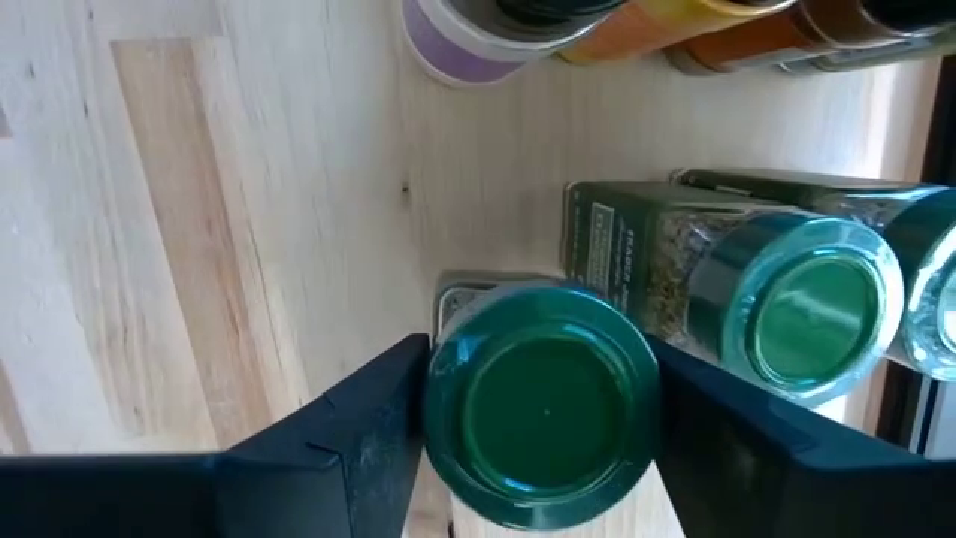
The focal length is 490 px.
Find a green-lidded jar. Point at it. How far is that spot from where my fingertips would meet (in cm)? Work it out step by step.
Where the fingertips would meet: pixel (534, 352), depth ≈ 10.9 cm
Green-lidded jar: pixel (541, 407), depth ≈ 8.4 cm
Ahead = object depth - fingertip depth = 8.4 - 10.9 = -2.5 cm
Right of the fingertips ≈ -0.1 cm
Down from the fingertips ≈ 0.5 cm
Straight-line distance = sqrt(ahead^2 + right^2 + down^2) = sqrt((-2.5)^2 + (-0.1)^2 + 0.5^2) = 2.6 cm
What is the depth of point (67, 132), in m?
0.20
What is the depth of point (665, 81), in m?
0.24
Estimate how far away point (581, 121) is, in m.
0.23
